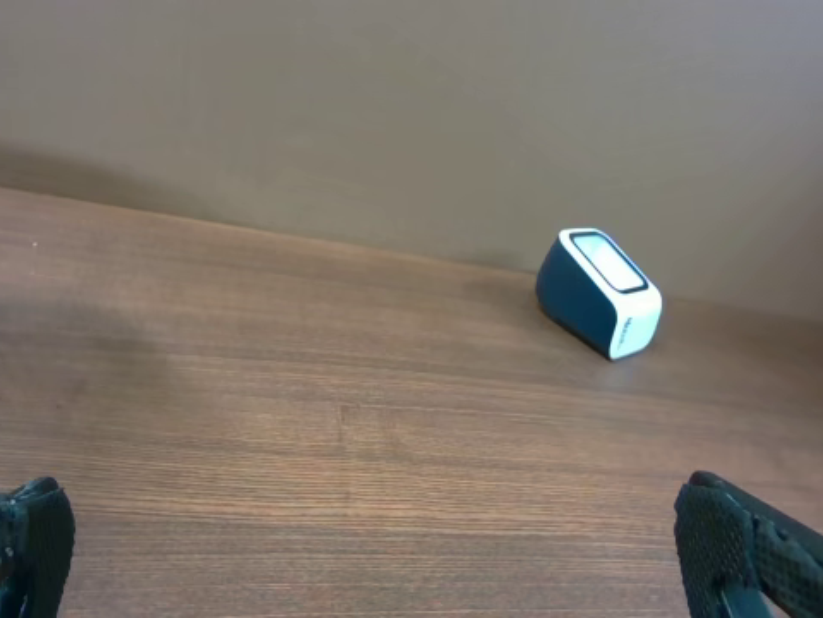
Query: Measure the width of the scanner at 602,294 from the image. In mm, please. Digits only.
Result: 134
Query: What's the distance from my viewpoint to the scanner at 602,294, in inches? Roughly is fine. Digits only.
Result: 21
